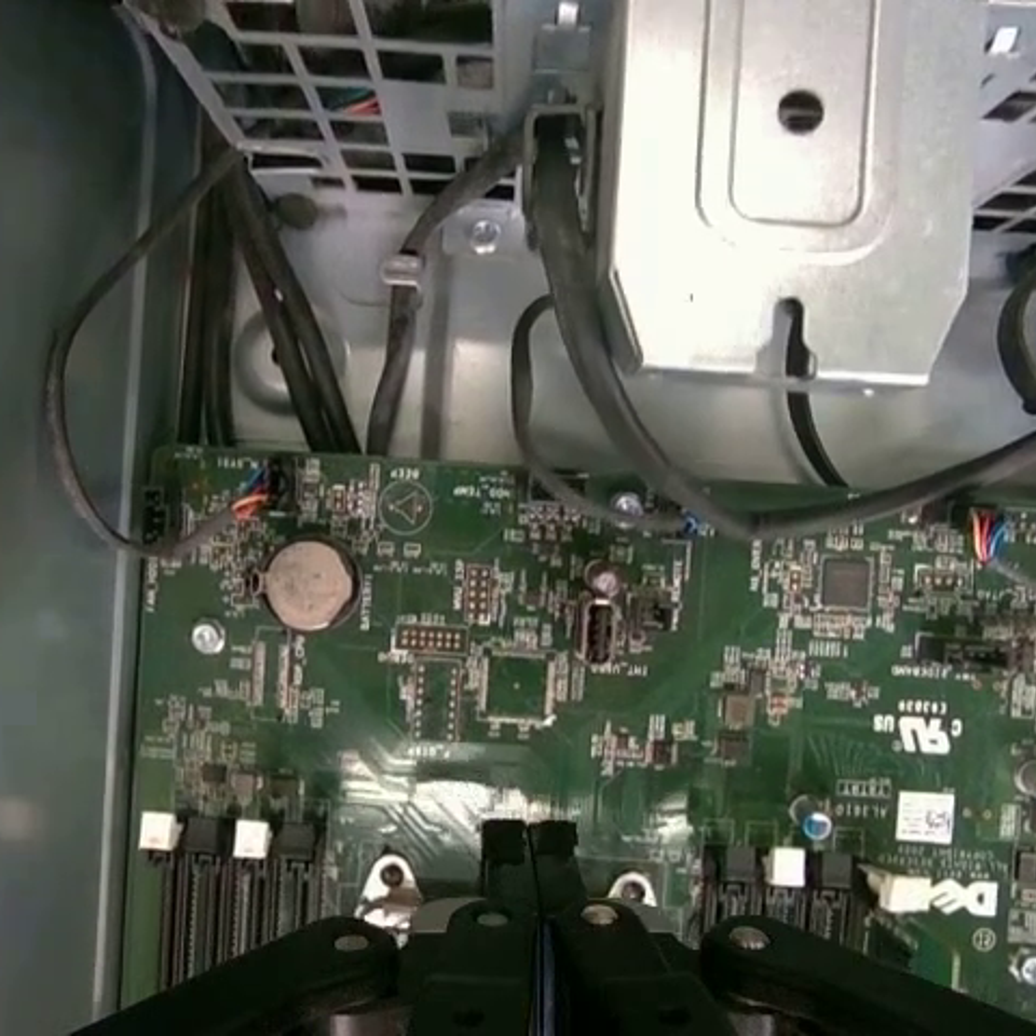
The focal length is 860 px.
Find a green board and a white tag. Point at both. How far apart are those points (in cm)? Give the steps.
Green board: at (866, 674), depth ≈ 19.6 cm
White tag: at (924, 810), depth ≈ 19.6 cm
Offset in the image plane ≈ 3.4 cm
Depth offset = 19.6 − 19.6 = 0.0 cm
Distance = √(offset in the image plane² + depth offset²) = √(3.4² + 0.0²) = 3.4 cm
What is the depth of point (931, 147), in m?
0.11
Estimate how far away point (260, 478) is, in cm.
18.0
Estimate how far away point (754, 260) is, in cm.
11.4
